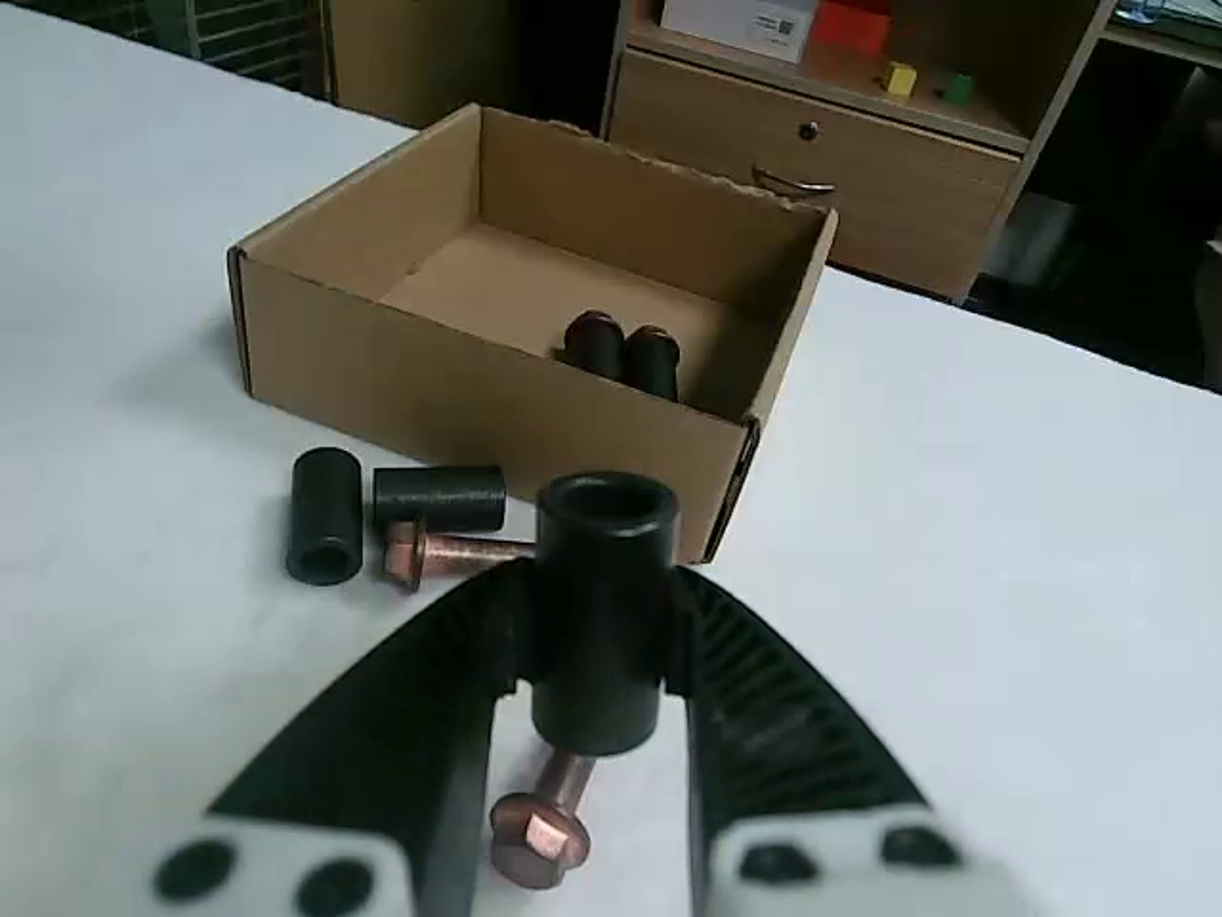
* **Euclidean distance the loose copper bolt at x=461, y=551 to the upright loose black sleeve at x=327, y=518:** 0.034m.
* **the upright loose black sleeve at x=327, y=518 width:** 0.018m.
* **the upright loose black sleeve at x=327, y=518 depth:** 0.216m.
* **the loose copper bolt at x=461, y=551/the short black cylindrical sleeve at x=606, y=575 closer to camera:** The short black cylindrical sleeve.
